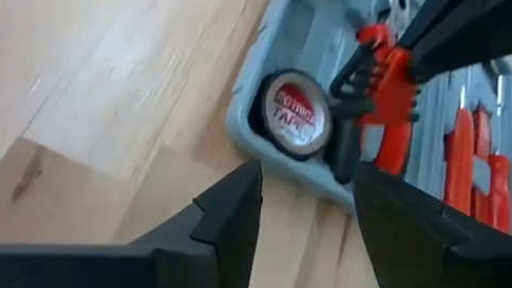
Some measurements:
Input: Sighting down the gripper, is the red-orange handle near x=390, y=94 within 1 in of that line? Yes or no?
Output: no
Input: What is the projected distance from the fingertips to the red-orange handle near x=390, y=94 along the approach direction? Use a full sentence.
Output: Projected onto the approach axis, the distance from the fingertips to the red-orange handle near x=390, y=94 comes to 44 mm.
